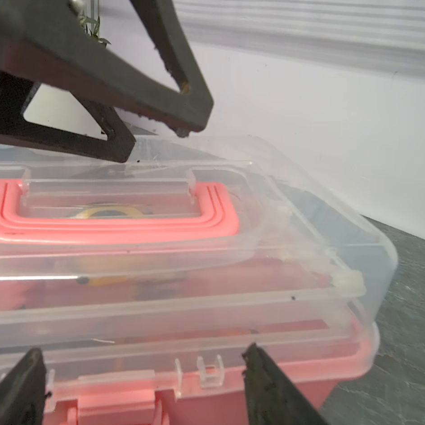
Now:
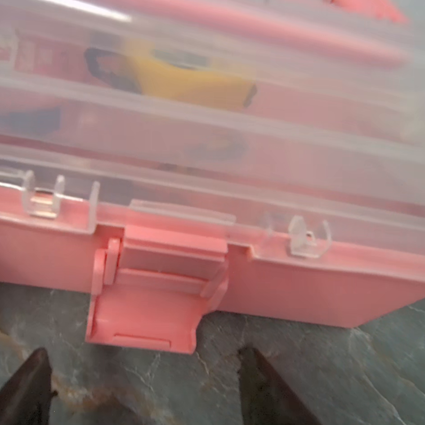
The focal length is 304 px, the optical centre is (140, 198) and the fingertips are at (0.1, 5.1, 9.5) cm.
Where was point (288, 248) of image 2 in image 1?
[199, 383]
